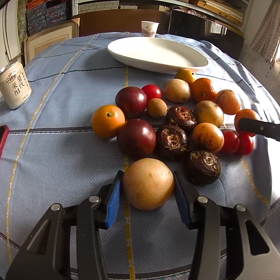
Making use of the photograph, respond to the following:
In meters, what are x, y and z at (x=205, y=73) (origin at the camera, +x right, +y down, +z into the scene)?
(0.172, -0.181, 0.291)

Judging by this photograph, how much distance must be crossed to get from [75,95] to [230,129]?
10.47 inches

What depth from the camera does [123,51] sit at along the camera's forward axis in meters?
0.296

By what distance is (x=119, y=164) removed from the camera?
135mm

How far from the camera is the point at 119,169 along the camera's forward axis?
0.132 meters

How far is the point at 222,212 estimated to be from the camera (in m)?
0.062

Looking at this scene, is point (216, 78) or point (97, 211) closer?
point (97, 211)

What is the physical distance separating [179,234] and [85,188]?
9.8cm

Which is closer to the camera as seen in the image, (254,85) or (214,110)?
(214,110)

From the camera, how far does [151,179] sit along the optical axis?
0.319ft

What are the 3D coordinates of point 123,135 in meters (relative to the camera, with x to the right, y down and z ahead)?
(-0.015, -0.004, 0.121)

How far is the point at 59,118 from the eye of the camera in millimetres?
167

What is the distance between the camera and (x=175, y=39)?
1.575ft

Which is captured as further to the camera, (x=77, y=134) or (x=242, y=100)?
(x=242, y=100)

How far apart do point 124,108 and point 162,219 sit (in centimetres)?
12.5

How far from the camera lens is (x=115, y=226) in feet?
0.318

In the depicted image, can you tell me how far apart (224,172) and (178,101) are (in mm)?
122
